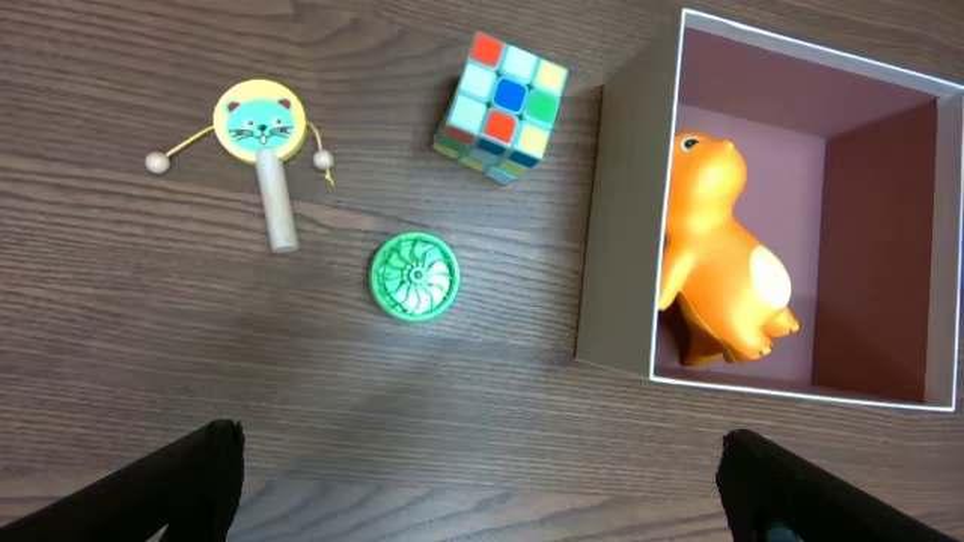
fingertips to the orange toy located at (728, 277), forward component along the tool axis only (centimetres)? Tell me briefly.

Around 18 cm forward.

Looking at this frame, how far are the fingertips from the cube located at (493, 133) (centimetres)? Tell me briefly.

Distance is 20 cm.

Is the orange toy located at (728, 277) left or right of the gripper, and by how much (centimetres)? Tell me briefly.

14 cm to the right.

